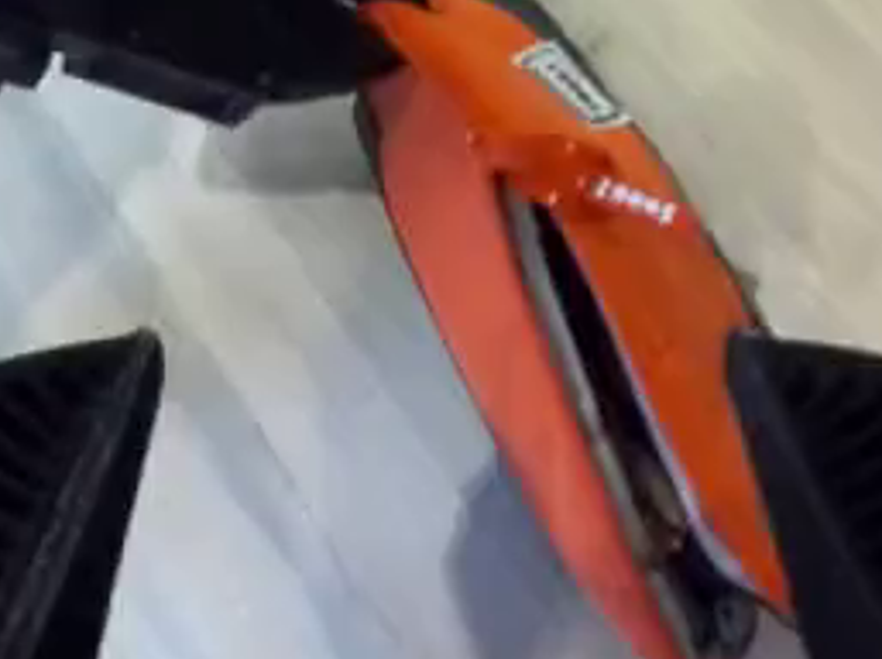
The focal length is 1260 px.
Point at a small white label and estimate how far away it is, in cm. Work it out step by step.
Position in the image: (543, 60)
Edge pixels: (531, 49), (620, 124)
Size in pixels = √((620 − 531)² + (124 − 49)²) = 116 px
Physical size ≈ 3.6 cm
Depth = focal length × physical size ÷ size in pixels = 1260 × 3.6 ÷ 116 = 39.1 cm
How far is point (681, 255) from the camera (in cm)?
34.6
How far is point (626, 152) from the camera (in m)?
0.37
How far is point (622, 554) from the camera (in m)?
0.34
